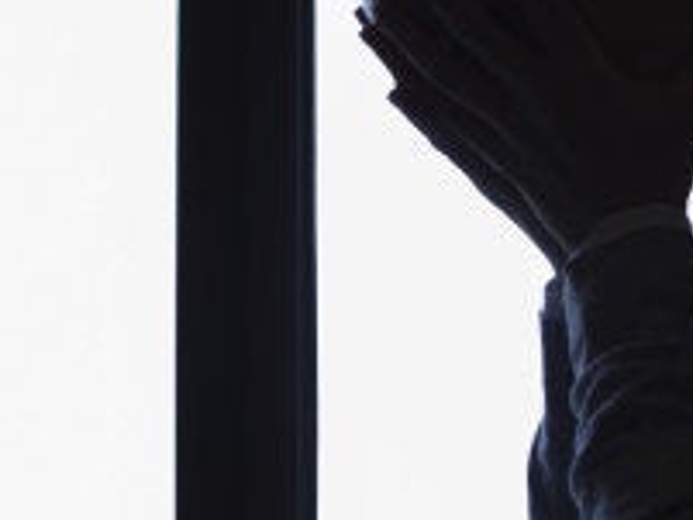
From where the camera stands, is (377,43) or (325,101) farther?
(325,101)

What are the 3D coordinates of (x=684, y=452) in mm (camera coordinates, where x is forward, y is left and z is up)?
(850, -132, -76)

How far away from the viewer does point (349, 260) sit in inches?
81.9

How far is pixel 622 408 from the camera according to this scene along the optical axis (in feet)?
2.87

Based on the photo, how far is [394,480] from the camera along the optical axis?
2030mm

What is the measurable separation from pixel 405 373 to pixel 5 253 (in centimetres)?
39

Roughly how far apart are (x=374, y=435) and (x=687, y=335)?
3.82 ft

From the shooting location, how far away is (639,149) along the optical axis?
97 centimetres

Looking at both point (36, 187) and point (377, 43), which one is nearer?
point (377, 43)

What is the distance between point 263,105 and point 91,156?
6.7 inches

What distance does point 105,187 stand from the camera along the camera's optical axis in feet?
6.84

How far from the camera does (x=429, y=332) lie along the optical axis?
6.67 ft

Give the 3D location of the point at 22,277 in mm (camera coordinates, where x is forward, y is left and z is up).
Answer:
(2028, 296, -16)

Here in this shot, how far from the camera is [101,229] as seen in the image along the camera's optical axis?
2.08m

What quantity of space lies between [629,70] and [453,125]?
0.10m

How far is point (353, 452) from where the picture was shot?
2050 mm

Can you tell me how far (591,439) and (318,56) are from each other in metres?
1.27

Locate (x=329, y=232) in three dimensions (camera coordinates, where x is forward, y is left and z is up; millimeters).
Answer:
(2088, 16, 26)

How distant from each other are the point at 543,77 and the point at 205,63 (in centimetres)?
111

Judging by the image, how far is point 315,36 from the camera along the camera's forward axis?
2.12 meters
